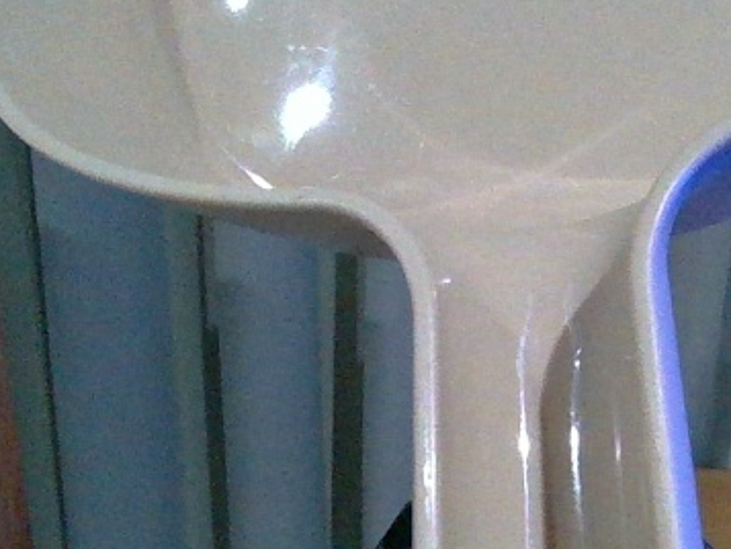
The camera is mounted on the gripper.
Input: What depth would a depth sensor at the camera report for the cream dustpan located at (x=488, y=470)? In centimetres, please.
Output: Approximately 8.6 cm.
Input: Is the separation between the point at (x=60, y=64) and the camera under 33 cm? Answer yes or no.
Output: Yes.
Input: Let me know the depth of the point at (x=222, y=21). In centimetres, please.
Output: Maybe 21.3 cm.
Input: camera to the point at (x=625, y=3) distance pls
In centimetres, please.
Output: The point at (x=625, y=3) sits about 17.8 cm away.
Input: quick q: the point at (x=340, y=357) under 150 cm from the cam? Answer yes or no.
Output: Yes.
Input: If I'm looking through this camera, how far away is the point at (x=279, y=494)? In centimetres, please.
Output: The camera is 79.2 cm from the point at (x=279, y=494).
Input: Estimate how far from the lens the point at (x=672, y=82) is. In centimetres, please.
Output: Depth: 16.9 cm.
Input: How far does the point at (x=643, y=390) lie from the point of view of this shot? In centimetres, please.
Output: Approximately 7.3 cm.
